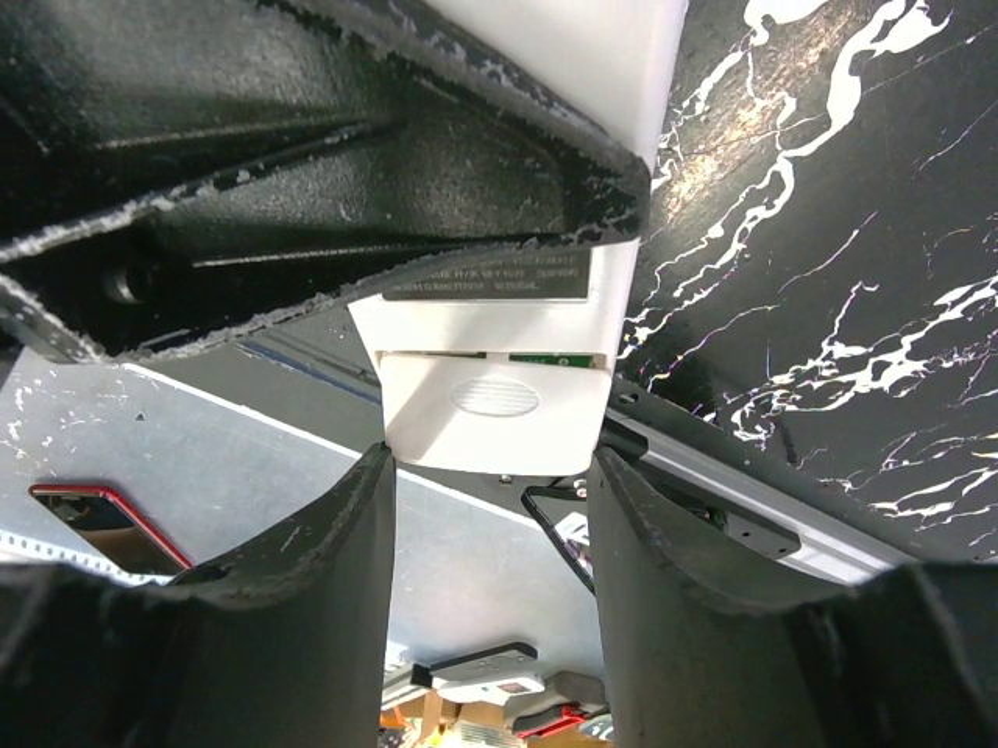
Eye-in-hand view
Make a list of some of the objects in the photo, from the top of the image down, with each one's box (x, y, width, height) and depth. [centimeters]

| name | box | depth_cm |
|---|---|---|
| white electronic device | [351, 0, 335, 475] | 12.7 |
| red smartphone | [28, 485, 165, 90] | 52.8 |
| white electronic device | [434, 672, 112, 34] | 77.3 |
| red black tool | [513, 704, 73, 35] | 72.3 |

